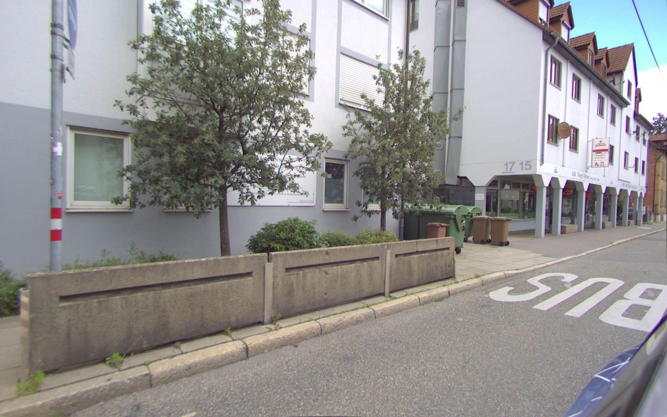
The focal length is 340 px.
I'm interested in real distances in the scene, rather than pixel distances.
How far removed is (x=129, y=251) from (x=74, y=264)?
37.8 inches

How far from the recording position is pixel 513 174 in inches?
799

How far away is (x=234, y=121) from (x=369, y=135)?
373cm

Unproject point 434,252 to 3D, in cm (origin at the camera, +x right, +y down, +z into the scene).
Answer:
(191, 83, 625)

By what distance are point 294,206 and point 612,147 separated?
1034 inches

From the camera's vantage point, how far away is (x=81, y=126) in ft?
19.0

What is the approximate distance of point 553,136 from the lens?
17074 mm

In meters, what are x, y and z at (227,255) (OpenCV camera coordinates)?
(-2.22, 1.08, 7.53)

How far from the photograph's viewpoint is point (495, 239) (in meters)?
13.2

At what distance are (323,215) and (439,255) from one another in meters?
3.69

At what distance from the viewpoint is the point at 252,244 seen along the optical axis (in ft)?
20.6

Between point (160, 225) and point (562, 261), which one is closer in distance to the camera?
point (160, 225)

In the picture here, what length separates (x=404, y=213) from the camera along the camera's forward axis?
10.4 m

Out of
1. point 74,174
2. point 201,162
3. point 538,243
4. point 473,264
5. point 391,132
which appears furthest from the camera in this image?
point 538,243

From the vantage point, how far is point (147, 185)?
5.52 meters

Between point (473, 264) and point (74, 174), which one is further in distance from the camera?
point (473, 264)

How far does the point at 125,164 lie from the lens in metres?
6.30

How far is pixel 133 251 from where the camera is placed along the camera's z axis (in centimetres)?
634

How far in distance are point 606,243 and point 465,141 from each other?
765cm

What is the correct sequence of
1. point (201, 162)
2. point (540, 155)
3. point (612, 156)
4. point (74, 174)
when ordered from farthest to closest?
point (612, 156)
point (540, 155)
point (74, 174)
point (201, 162)

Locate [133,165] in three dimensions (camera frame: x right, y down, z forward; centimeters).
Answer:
(-320, -62, 565)

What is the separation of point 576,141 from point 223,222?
2099cm
